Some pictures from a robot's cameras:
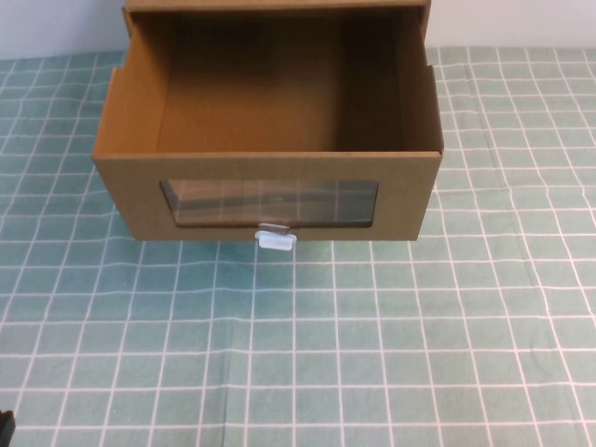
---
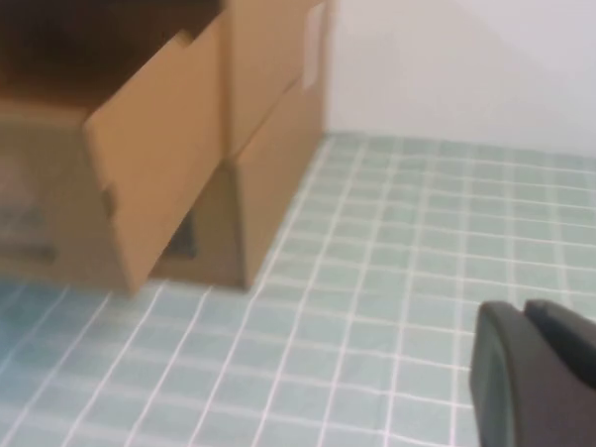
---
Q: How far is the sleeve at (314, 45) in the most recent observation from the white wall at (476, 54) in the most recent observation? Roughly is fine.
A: I'd say 0.20 m.
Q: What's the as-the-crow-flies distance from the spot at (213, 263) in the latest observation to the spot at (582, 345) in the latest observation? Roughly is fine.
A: Approximately 0.50 m.
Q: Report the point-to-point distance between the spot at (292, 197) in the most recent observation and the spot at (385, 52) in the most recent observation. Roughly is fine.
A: That's roughly 0.23 m.
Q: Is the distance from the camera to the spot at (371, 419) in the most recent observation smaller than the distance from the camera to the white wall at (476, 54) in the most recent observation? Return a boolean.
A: True
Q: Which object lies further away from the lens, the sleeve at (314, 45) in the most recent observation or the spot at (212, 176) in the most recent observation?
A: The more distant is the sleeve at (314, 45) in the most recent observation.
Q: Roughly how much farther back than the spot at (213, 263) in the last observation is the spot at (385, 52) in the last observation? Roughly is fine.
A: Estimated 0.20 m.
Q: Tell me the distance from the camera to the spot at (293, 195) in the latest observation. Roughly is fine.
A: About 0.73 m.
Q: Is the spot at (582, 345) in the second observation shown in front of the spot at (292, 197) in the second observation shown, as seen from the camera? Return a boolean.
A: True
